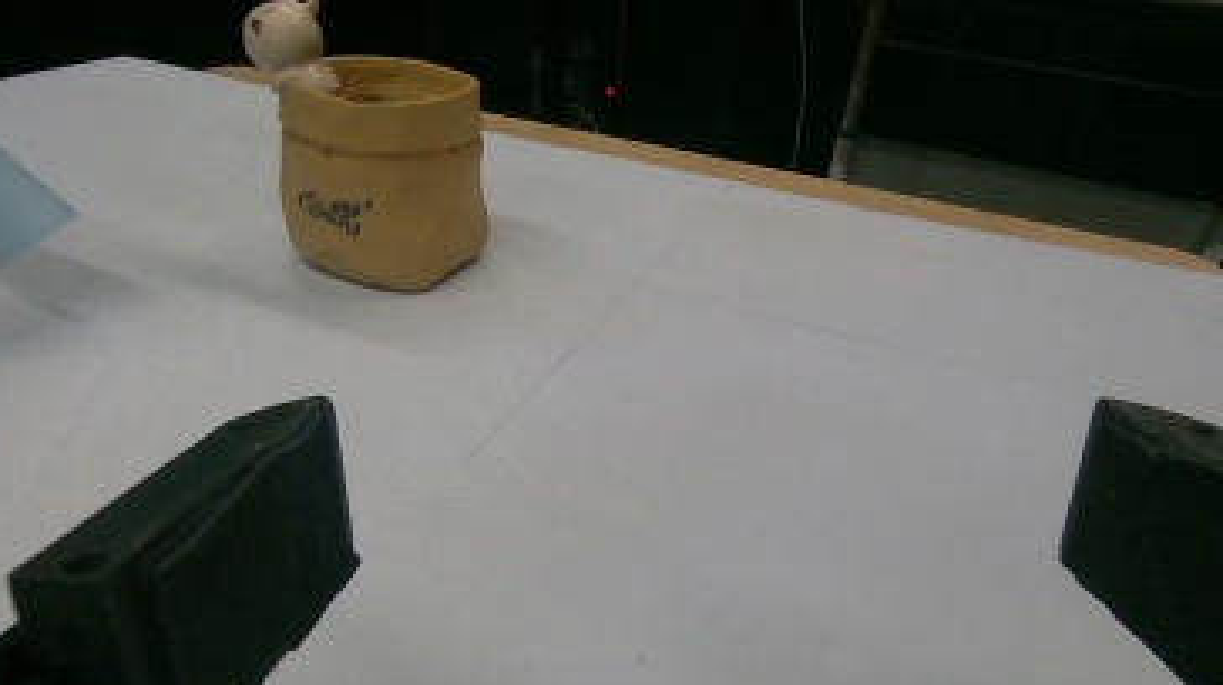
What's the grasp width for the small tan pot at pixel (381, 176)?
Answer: 7.6 cm
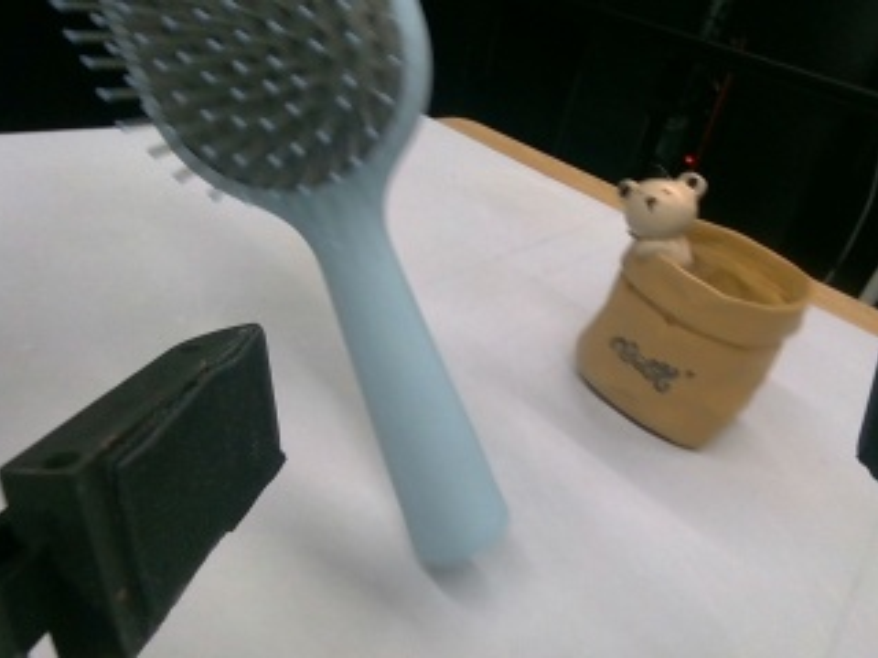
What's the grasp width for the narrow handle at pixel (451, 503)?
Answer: 2.3 cm
